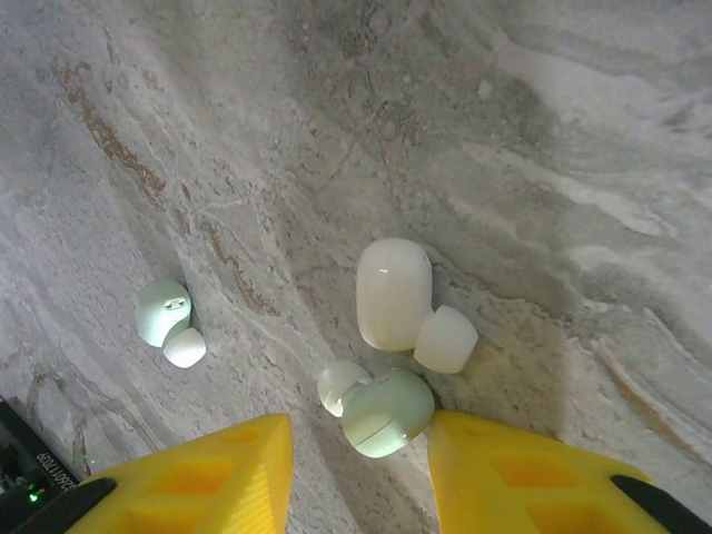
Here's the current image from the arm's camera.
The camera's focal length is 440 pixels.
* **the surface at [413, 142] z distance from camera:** 81 mm
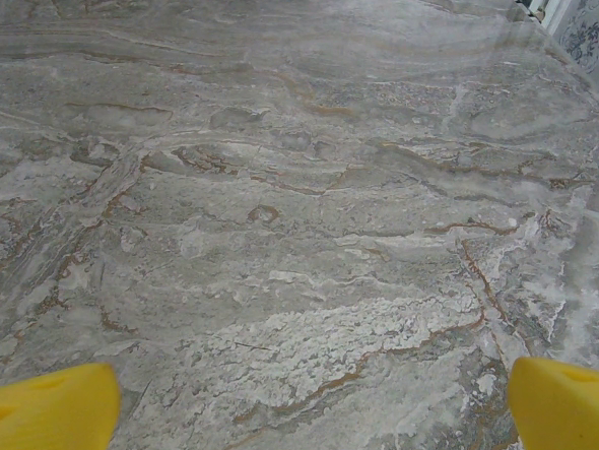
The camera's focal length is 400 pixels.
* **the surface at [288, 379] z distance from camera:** 148 mm
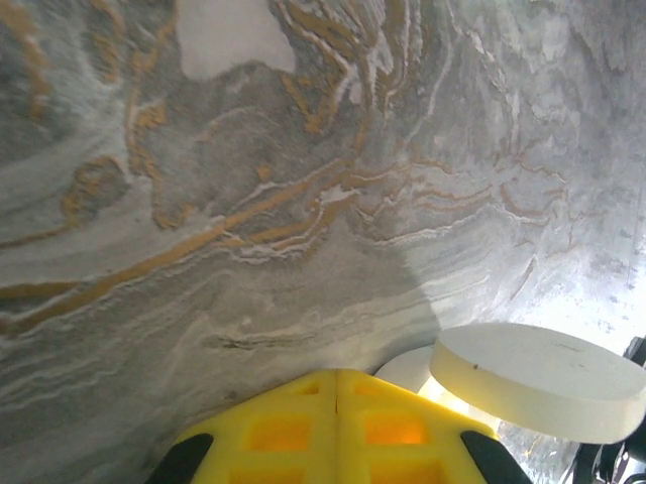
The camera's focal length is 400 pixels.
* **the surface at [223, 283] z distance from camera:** 71 mm
